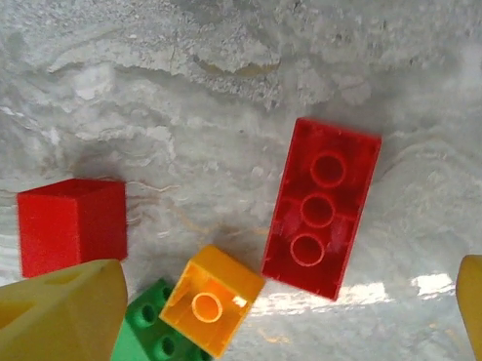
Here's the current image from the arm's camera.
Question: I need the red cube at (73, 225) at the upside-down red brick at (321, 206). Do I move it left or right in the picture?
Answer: right

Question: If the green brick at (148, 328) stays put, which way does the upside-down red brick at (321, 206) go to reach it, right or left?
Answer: left

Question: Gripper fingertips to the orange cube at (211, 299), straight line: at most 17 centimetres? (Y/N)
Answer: Y

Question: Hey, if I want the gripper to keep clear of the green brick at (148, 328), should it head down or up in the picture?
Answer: up

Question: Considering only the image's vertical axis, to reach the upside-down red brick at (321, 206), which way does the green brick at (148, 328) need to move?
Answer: up

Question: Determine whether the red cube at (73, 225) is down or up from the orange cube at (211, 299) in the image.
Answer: up

